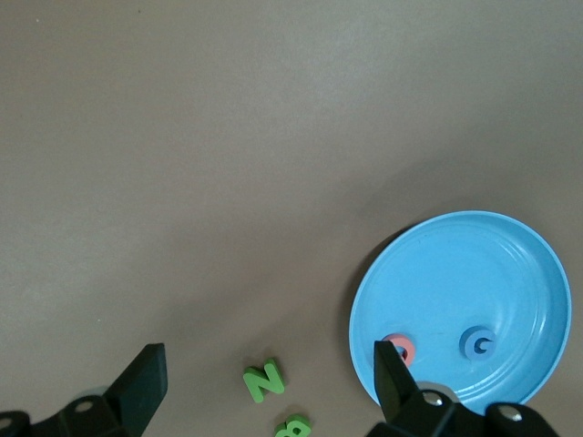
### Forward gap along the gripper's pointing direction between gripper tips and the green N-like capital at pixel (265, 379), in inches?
5.3 in

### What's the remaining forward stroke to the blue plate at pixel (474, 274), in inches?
5.9 in

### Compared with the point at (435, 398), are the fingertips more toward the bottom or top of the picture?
top

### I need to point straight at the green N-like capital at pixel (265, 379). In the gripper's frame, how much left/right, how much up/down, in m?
left 0.013 m, down 0.097 m

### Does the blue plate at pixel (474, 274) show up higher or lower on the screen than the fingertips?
higher

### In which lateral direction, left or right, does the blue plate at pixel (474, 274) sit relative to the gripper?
right

